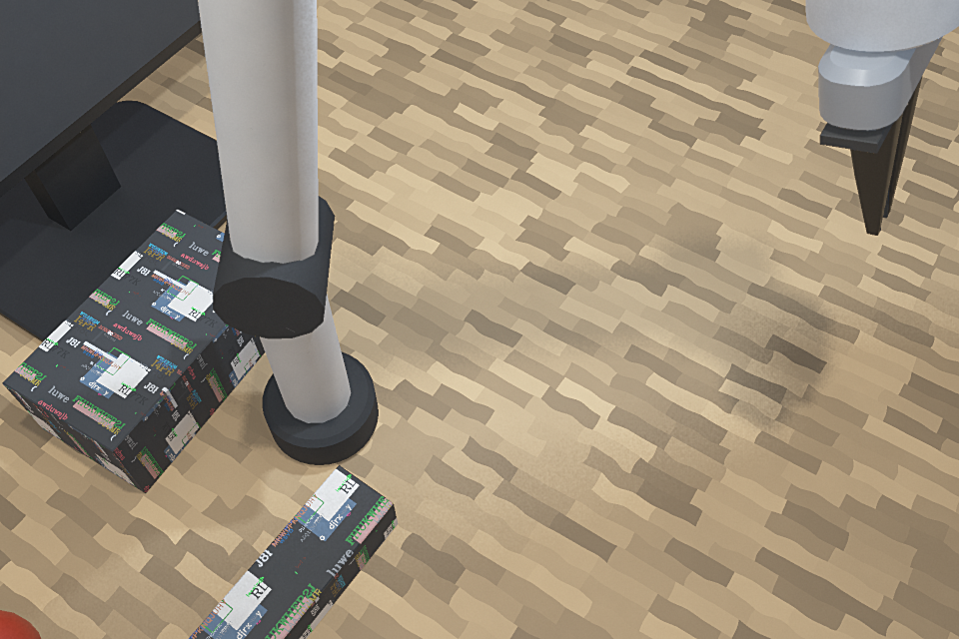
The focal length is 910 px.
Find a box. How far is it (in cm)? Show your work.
Position in the image: (140, 357)
Opposite edges: (93, 291), (214, 412)
Span in pixels = sqrt((214 - 93)^2 + (412 - 291)^2) = 171 px
Physical span: about 11.4 cm
Distance from the camera = focal length * physical span / span in pixels = 910 * 11.4 / 171 = 60.7 cm
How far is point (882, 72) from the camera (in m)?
0.349
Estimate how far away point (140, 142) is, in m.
0.765
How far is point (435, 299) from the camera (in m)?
0.688
